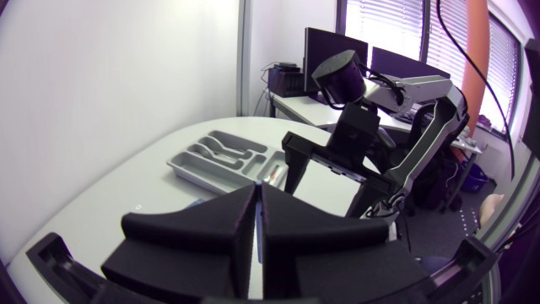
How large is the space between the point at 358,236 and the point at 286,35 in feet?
7.264

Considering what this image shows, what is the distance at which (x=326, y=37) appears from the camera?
115.5cm

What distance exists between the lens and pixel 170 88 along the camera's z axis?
823 mm

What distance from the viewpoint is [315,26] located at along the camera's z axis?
183.6 centimetres

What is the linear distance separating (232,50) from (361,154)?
1235 mm

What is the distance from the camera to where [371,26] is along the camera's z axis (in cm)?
178.4

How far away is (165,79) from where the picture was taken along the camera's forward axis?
78.5 centimetres

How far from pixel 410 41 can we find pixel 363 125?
2.621 m

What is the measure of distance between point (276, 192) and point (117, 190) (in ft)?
2.189

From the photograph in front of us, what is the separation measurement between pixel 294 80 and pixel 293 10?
1.033 meters

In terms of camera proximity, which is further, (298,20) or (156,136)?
(298,20)

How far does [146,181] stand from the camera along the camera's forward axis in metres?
0.561

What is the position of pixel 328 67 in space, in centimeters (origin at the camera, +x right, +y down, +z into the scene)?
(8.8, -9.2, 23.0)

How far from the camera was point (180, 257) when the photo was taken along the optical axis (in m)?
0.036

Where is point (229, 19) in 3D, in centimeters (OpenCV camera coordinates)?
(-21.3, -78.2, 108.4)

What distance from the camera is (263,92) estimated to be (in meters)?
1.700

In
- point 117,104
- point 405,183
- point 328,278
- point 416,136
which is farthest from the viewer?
point 416,136

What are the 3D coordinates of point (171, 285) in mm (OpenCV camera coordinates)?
(-18, 29, 27)

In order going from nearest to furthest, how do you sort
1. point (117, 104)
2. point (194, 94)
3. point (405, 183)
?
1. point (405, 183)
2. point (117, 104)
3. point (194, 94)

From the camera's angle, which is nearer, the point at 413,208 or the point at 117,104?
the point at 117,104

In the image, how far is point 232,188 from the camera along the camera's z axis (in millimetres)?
570

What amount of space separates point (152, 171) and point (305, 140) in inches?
23.77

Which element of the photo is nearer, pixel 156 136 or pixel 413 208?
pixel 156 136
